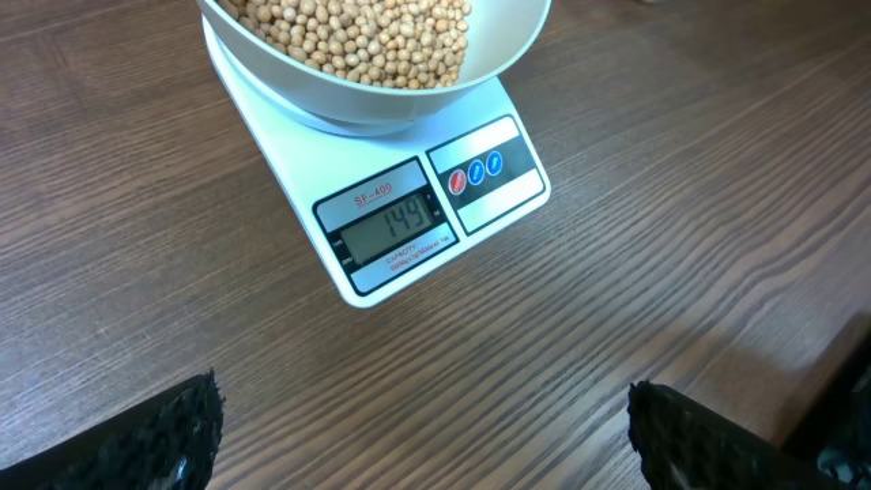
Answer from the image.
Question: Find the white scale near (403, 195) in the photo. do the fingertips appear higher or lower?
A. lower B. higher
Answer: A

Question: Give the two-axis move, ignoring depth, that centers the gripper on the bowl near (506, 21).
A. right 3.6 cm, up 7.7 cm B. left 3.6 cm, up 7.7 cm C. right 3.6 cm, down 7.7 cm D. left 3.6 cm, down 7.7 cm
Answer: A

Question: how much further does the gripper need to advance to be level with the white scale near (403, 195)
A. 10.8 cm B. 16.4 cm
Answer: B

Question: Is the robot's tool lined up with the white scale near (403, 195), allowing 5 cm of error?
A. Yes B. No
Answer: A

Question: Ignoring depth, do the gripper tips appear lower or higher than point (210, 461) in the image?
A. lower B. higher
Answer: B

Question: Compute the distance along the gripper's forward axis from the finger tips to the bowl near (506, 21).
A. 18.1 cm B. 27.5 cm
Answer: A

